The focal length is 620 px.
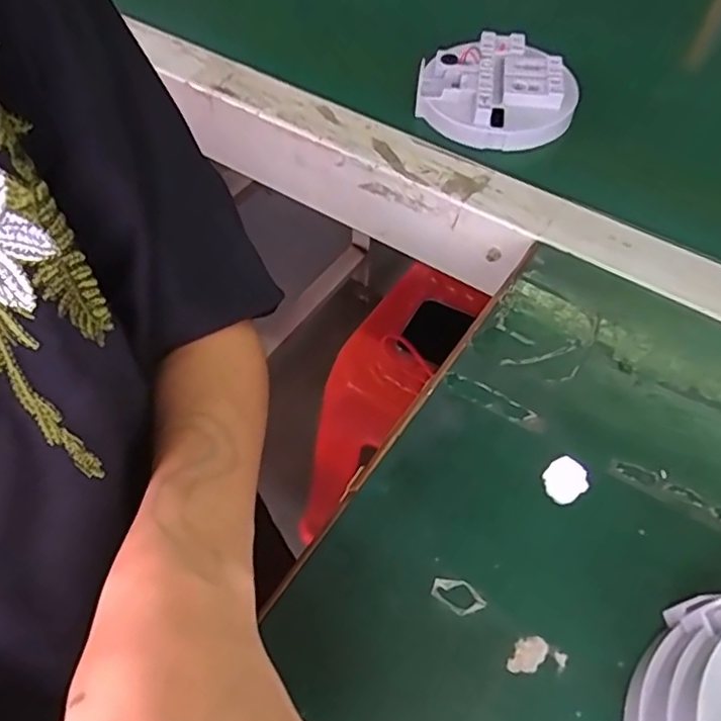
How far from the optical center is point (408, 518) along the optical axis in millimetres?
258

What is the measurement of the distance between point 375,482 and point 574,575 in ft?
0.292

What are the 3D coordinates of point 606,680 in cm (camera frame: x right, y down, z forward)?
(9.1, 11.9, 22.9)

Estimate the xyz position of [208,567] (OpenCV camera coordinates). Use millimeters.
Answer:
(-51, 70, 206)

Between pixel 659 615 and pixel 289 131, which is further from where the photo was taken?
pixel 289 131

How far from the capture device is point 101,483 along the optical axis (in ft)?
0.737

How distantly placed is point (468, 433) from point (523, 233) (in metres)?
0.136

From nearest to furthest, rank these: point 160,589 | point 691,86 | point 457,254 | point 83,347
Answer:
point 160,589 → point 83,347 → point 457,254 → point 691,86

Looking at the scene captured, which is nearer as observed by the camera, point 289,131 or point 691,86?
point 289,131

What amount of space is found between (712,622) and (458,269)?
24.6cm

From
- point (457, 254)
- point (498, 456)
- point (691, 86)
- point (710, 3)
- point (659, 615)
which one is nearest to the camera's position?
point (659, 615)

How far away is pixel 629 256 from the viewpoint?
13.47 inches

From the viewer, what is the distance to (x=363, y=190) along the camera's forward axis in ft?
1.323

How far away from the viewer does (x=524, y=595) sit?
245mm

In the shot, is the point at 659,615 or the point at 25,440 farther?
the point at 659,615

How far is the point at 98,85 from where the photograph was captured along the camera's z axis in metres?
0.243

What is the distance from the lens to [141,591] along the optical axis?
0.630 feet

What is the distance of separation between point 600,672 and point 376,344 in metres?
0.465

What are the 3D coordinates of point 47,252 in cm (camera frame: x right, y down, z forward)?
(-9.7, -3.3, 18.8)

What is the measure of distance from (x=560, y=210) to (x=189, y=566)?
282mm

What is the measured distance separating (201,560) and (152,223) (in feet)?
0.525

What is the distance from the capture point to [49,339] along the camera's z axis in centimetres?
19.9

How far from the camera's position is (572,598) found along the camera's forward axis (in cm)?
24.5
